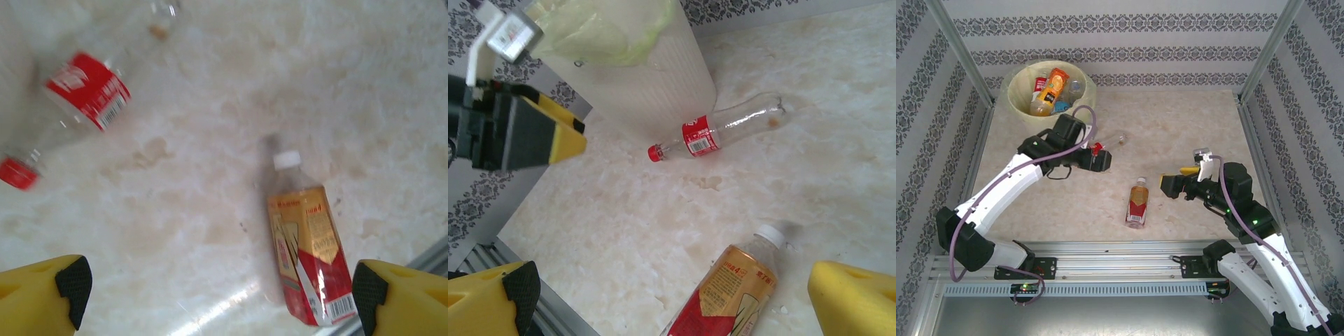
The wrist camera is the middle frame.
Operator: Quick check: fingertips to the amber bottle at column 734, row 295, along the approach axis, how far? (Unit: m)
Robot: About 0.125 m along the axis.
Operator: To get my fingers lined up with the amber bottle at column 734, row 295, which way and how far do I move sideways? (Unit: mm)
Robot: 63 mm right, roughly.
